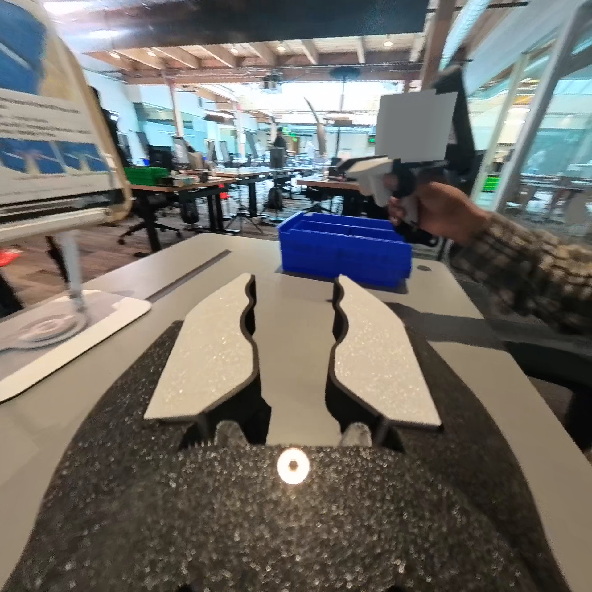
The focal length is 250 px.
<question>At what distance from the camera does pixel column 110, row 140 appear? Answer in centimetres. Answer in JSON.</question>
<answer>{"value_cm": 37.9}</answer>
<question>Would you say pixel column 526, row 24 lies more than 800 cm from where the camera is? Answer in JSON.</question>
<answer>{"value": false}</answer>
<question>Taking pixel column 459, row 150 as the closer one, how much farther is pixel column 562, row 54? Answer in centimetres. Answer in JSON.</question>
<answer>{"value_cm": 228.5}</answer>
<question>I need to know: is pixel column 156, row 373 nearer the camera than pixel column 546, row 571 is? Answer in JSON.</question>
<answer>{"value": false}</answer>
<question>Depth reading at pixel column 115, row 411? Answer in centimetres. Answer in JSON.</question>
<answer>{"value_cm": 6.2}</answer>
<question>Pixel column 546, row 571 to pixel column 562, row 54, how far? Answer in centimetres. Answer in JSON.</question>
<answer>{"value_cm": 457.6}</answer>
